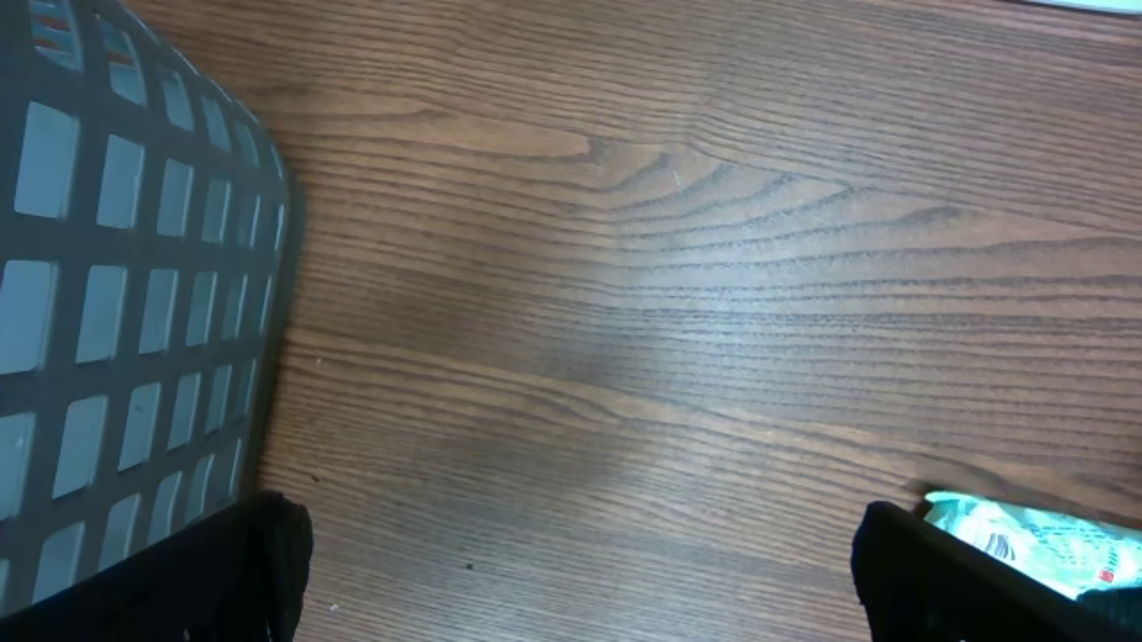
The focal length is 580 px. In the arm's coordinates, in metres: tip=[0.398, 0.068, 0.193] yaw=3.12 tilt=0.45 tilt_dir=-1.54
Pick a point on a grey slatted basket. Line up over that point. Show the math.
Grey slatted basket: at (152, 213)
Going straight down, the gripper lands at: (579, 388)
Offset right in the image ≈ -0.122 m
Offset up in the image ≈ 0.063 m
Image right, in the arm's axes = (cos(yaw), sin(yaw)) = (cos(3.12), sin(3.12)) = (-1.000, 0.022)
Image up, in the arm's axes = (-sin(yaw), cos(yaw)) = (-0.022, -1.000)
Move = offset right × image right + offset up × image up = -0.122 × (-1.000, 0.022) + 0.063 × (-0.022, -1.000) = (0.121, -0.066) m
New position = tip + move = (0.398, 0.068) + (0.121, -0.066) = (0.519, 0.002) m
Length of the move = √(0.121² + (-0.066)²) = 0.138 m
Already lined up (within 0.02 m)? 0.138 ≥ 0.02, so no
